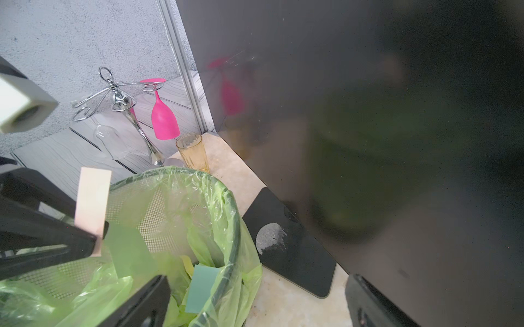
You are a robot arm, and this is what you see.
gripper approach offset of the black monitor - 6.4 cm
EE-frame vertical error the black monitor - up: 7.3 cm
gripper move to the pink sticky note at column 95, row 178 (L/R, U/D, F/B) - left: 15.2 cm / up: 0.6 cm / forward: 8.4 cm
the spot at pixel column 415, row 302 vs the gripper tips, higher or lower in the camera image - lower
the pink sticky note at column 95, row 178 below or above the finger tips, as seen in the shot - above
